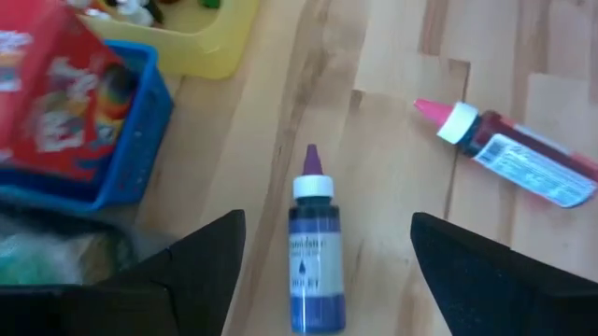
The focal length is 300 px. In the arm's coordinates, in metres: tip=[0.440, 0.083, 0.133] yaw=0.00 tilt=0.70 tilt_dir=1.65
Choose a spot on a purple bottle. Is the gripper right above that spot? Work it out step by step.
Purple bottle: pixel (311, 252)
Where the gripper would land: (328, 247)
Gap right in the image ~ -0.010 m
Gap up in the image ~ -0.003 m
Image right, in the arm's axes = (cos(yaw), sin(yaw)) = (cos(0.00), sin(0.00)) = (1.000, 0.000)
Image up, in the arm's axes = (-sin(yaw), cos(yaw)) = (0.000, 1.000)
Move = gap right * image right + gap up * image up = -0.010 * (1.000, 0.000) + (-0.003) * (0.000, 1.000) = (-0.010, -0.003) m
Goal = tip + move = (0.440, 0.083) + (-0.010, -0.003) = (0.430, 0.080) m
Length of the move = sqrt((-0.010)**2 + (-0.003)**2) = 0.010 m
Lined up (within 0.02 m)? 0.010 < 0.02, so yes
